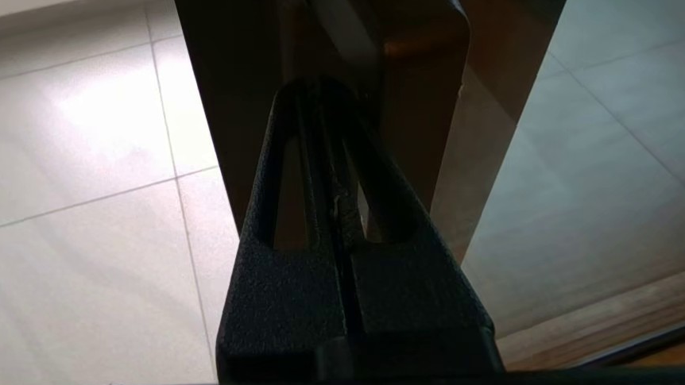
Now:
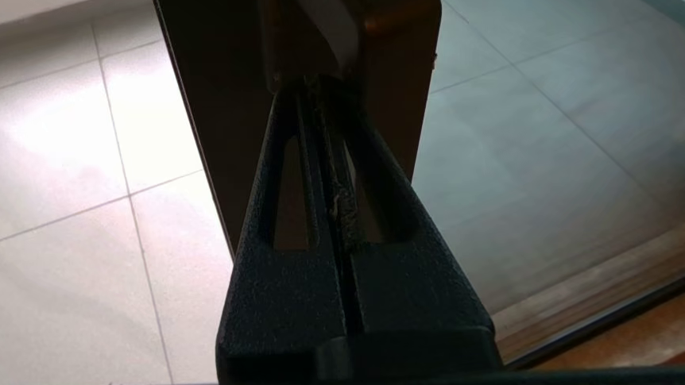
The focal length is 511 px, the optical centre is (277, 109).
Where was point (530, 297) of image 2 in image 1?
[579, 309]
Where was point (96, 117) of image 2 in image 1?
[146, 100]
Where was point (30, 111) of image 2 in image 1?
[83, 90]
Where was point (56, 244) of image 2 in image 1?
[104, 219]
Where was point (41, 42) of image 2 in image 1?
[96, 23]
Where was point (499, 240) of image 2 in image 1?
[548, 250]
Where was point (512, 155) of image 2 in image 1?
[565, 164]
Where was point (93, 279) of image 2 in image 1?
[139, 256]
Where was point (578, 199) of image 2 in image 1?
[633, 214]
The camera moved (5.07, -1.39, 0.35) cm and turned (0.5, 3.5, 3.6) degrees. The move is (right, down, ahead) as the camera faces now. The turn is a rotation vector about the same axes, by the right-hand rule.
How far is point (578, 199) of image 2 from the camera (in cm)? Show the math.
In image 1: (633, 214)
Lens distortion: too large to triangulate
Depth ≈ 128.9 cm
